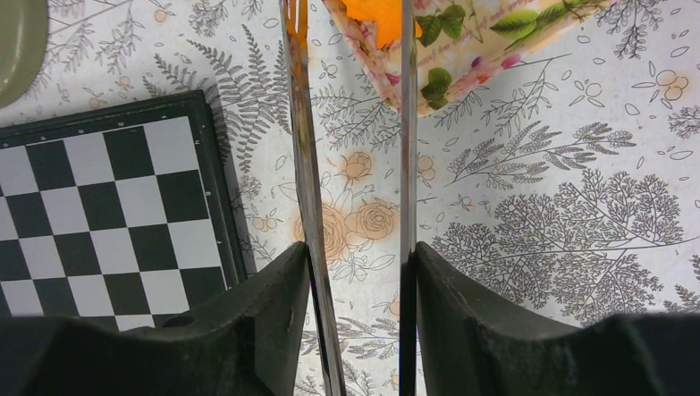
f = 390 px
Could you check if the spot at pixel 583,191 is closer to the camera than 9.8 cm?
No.

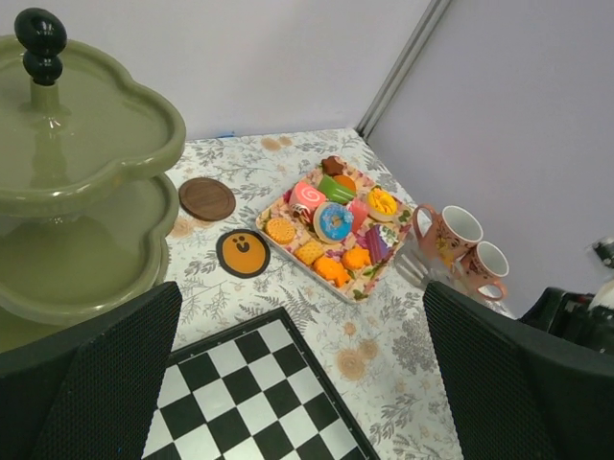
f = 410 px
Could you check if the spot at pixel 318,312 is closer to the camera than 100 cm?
Yes.

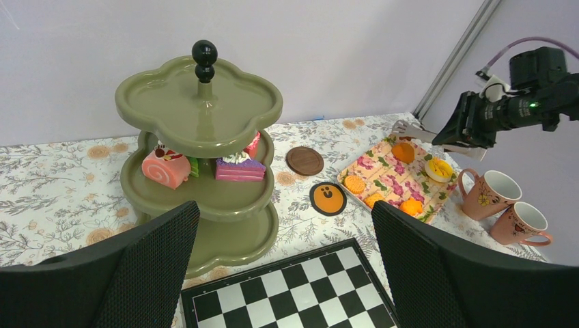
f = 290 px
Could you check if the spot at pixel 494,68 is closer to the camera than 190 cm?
Yes.

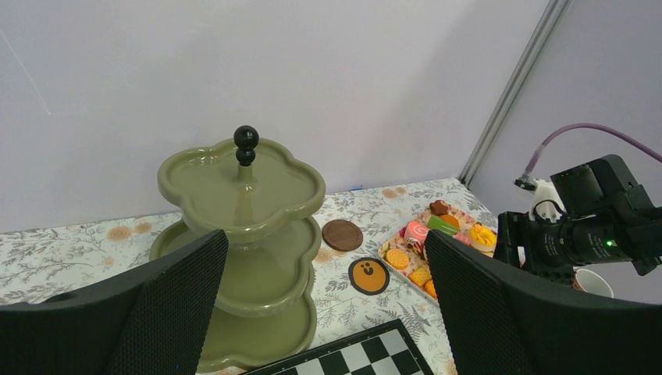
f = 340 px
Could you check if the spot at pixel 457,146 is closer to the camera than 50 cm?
No.

